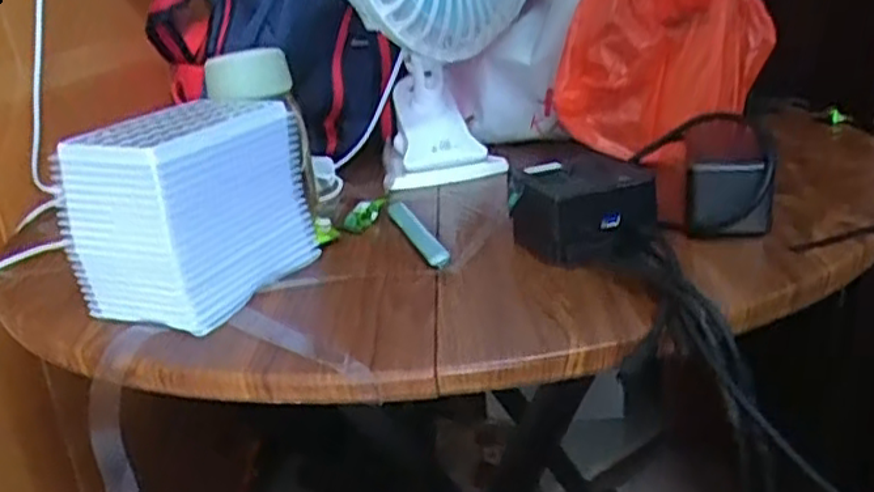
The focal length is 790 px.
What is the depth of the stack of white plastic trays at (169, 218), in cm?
52.5
